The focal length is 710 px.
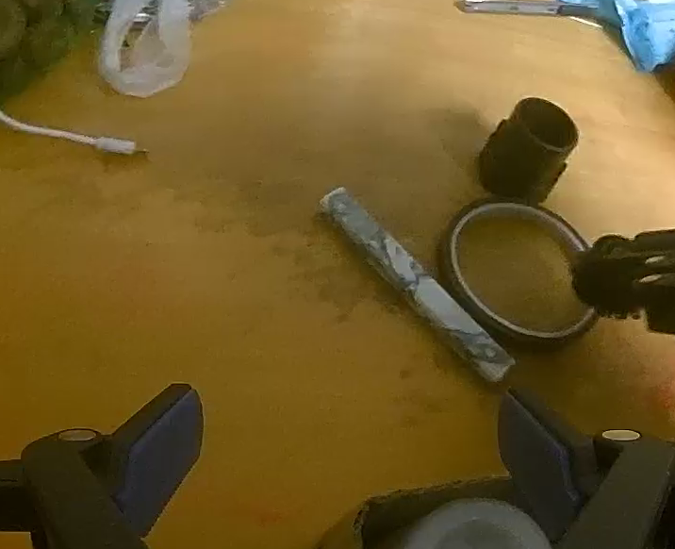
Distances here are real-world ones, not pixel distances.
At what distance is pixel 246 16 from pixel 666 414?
334 millimetres

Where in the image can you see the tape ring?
(513,271)

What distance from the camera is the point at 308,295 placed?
1.045 feet

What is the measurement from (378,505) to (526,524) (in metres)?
0.055

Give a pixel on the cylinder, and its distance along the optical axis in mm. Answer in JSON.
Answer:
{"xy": [527, 158], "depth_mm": 352}

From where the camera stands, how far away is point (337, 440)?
0.286 meters

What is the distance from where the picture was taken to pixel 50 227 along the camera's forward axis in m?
0.302

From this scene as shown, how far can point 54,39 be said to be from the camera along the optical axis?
0.331m

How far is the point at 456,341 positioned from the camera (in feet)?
1.037

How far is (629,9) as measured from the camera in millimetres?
489

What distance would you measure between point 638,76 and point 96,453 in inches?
19.64

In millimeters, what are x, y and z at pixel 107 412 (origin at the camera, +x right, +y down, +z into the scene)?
(-92, 56, 267)

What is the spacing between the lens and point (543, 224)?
1.215 ft

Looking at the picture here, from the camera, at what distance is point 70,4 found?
1.126 feet

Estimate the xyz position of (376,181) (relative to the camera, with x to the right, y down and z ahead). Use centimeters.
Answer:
(2.0, -4.8, 36.4)

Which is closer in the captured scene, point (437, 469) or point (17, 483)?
point (17, 483)

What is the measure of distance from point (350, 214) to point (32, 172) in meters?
0.156

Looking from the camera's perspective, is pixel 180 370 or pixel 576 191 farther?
pixel 576 191

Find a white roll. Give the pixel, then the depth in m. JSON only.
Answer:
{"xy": [470, 544], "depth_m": 0.209}

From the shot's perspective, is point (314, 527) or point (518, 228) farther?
point (518, 228)
